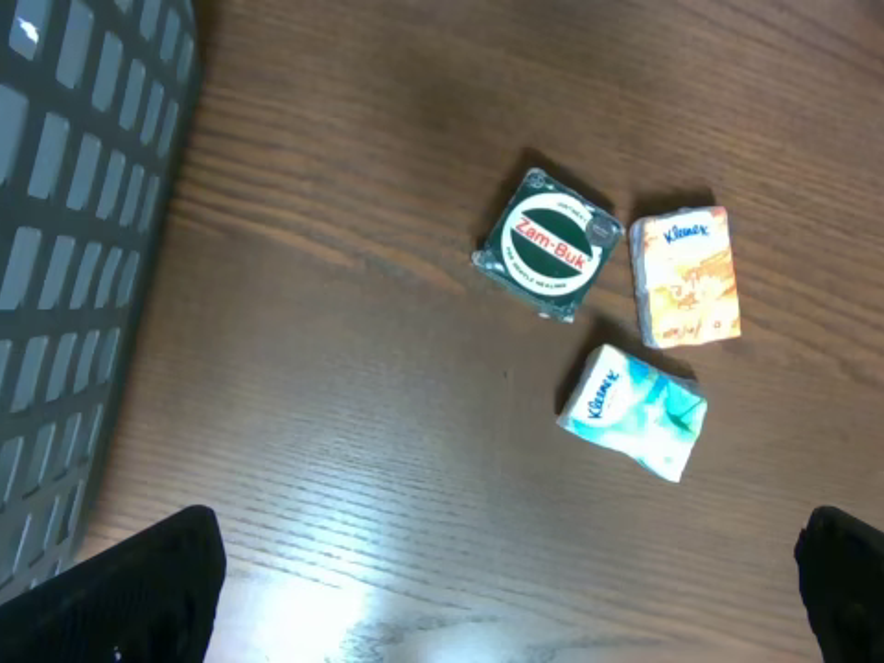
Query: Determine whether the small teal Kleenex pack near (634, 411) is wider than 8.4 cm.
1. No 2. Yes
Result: 1.
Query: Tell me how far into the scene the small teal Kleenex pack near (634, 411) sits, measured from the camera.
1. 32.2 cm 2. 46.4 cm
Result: 1.
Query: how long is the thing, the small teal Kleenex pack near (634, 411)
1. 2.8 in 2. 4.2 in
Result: 1.
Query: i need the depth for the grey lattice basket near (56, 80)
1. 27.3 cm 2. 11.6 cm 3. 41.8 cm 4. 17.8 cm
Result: 4.
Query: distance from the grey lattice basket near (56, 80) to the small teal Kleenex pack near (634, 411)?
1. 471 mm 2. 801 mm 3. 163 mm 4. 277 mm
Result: 4.
